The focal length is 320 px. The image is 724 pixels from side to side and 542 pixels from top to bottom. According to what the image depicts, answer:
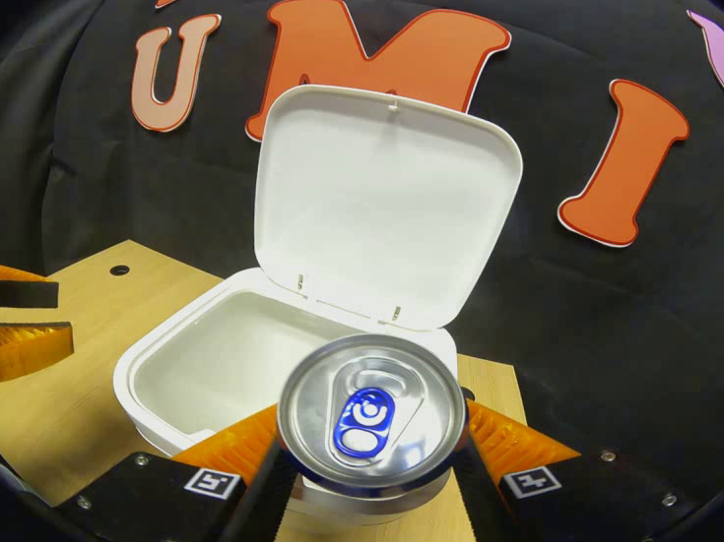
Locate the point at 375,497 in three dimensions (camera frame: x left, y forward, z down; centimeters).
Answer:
(-0.4, 8.7, 9.4)

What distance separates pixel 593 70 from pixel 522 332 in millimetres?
513

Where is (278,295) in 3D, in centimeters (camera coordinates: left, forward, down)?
(7.7, 28.2, 2.6)

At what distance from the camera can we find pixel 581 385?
1.783ft

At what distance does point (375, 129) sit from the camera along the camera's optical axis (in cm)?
20.1

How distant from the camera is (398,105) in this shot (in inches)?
7.36

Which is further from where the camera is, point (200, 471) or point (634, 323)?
point (634, 323)

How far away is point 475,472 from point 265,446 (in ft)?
0.25

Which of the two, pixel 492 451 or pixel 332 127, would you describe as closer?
pixel 492 451

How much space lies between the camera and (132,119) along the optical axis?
0.47 metres

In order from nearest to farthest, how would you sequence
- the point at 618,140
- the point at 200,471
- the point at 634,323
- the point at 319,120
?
the point at 200,471 → the point at 319,120 → the point at 618,140 → the point at 634,323

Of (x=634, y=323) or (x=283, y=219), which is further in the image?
(x=634, y=323)

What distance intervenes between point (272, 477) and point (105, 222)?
0.88 metres

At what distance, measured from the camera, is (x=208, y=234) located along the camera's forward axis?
0.58m

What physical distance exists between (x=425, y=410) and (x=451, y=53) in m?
0.42

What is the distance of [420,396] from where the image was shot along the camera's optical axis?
10.8cm

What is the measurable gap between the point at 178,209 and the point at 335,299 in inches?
19.47

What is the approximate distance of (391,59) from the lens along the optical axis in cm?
31.9

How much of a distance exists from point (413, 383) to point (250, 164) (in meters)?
0.47

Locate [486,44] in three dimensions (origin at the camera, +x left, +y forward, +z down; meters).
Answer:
(-0.153, 0.274, -0.323)

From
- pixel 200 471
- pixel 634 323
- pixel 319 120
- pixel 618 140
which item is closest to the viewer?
pixel 200 471

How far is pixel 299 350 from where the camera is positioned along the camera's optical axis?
31.1 cm

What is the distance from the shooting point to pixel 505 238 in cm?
43.0
